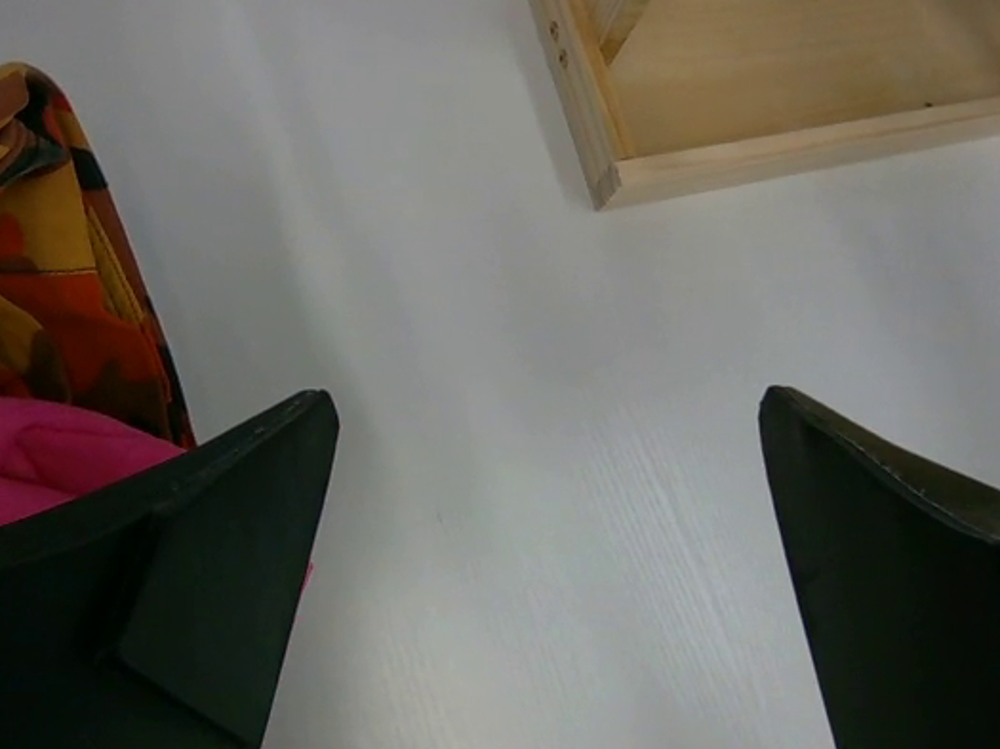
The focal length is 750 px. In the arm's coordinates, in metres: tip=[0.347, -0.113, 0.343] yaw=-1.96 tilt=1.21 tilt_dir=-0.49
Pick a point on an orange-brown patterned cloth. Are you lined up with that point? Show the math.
Orange-brown patterned cloth: at (37, 309)
Where the gripper would land if lowered straight down: (419, 514)
Offset right in the image ≈ -0.163 m
Offset up in the image ≈ 0.063 m
Image right, in the arm's axes = (cos(yaw), sin(yaw)) = (cos(-1.96), sin(-1.96)) = (-0.379, -0.925)
Image up, in the arm's axes = (-sin(yaw), cos(yaw)) = (0.925, -0.379)
Move = offset right · image right + offset up · image up = -0.163 · (-0.379, -0.925) + 0.063 · (0.925, -0.379) = (0.120, 0.127) m
New position = tip + move = (0.347, -0.113) + (0.120, 0.127) = (0.467, 0.014) m
Distance to move = √(0.120² + 0.127²) = 0.175 m
Lined up (within 0.02 m)? 0.175 ≥ 0.02, so no
